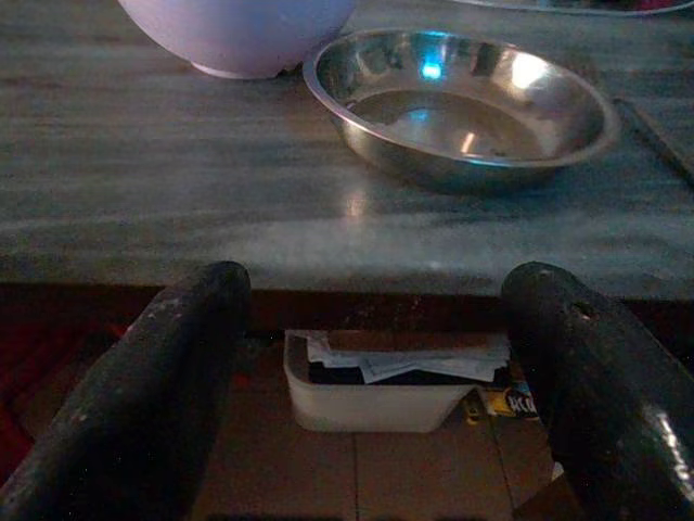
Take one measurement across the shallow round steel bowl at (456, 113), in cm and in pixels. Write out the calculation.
Physical size: about 13.0 cm
Edges: (308, 85), (611, 144)
Size in the image = sqrt((611 - 308)^2 + (144 - 85)^2) = 309 px
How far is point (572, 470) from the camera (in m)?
0.07
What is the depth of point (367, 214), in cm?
17.7
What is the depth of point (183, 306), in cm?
7.3
